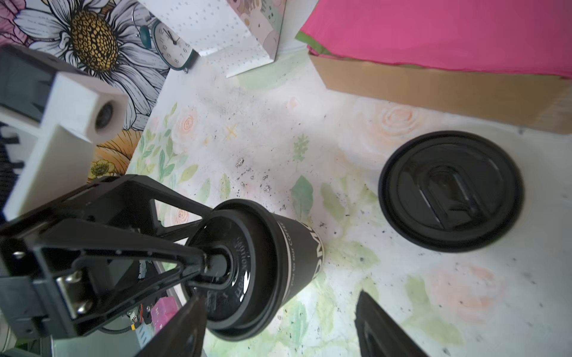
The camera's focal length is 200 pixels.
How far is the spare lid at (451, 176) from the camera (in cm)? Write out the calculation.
True span ≈ 8.7 cm
Edges: (451, 131), (451, 252)
Apparent span = 252 - 131 = 121 px
Distance from the camera = focal length × true span / apparent span = 200 × 8.7 / 121 = 14.4 cm
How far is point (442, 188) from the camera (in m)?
0.150
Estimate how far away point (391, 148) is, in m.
0.207
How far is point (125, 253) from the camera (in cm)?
11.8
